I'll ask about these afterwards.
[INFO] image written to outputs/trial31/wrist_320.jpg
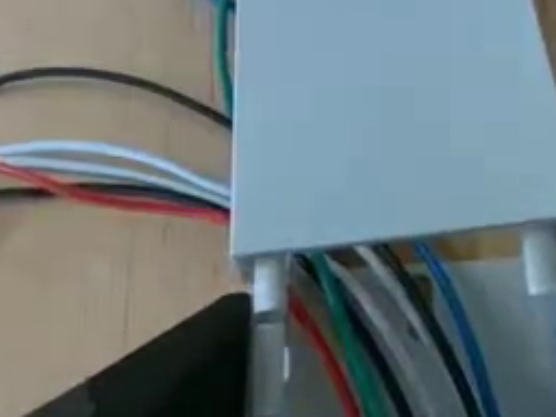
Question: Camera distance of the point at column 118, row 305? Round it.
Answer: Close to 16 cm.

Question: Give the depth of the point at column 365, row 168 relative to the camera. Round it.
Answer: 10 cm or so.

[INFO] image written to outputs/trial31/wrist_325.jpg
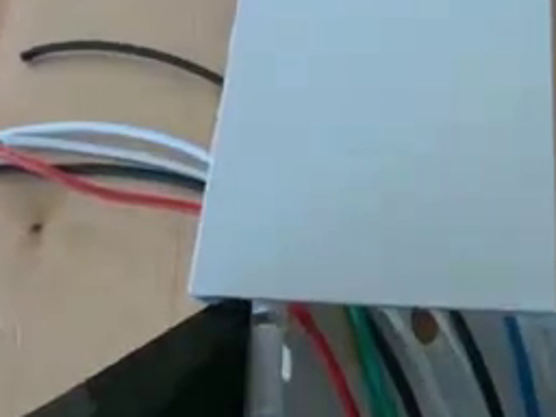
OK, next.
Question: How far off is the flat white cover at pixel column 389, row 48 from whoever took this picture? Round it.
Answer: About 11 cm from the camera.

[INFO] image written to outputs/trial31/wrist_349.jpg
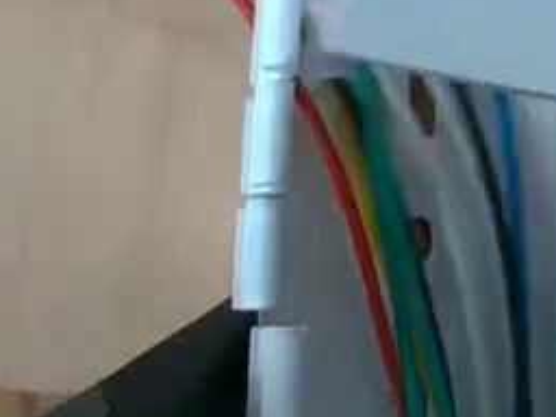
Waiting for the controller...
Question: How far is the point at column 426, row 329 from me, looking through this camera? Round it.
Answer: Maybe 11 cm.

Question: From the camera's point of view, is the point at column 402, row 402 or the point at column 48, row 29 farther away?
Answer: The point at column 48, row 29.

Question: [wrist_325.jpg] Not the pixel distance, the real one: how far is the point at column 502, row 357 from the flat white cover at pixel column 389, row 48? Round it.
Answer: Best guess: 6 cm.

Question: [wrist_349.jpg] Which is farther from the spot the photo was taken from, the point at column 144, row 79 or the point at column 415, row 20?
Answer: The point at column 144, row 79 is the farther one.

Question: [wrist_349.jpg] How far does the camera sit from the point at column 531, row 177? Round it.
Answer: Somewhere near 12 cm.

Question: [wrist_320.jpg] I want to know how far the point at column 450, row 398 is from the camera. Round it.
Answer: 12 cm from the camera.

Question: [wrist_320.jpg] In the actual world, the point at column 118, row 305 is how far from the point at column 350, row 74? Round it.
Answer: Close to 8 cm.

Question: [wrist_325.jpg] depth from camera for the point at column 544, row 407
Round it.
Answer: Somewhere near 12 cm.

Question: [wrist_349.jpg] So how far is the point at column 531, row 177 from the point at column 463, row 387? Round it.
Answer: 4 cm

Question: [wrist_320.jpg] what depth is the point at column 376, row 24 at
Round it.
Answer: About 11 cm.

